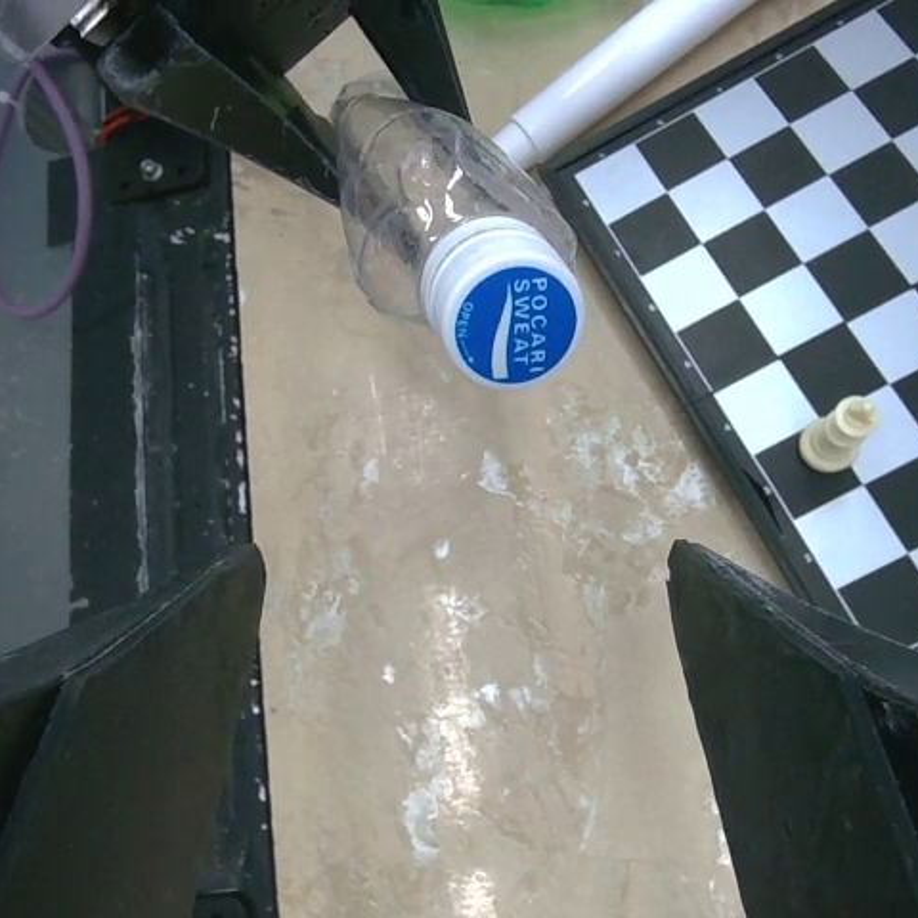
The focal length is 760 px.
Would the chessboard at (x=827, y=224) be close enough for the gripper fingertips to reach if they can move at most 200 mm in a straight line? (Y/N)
N
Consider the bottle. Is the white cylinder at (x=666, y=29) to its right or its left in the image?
right
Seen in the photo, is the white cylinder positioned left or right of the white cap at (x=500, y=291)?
right
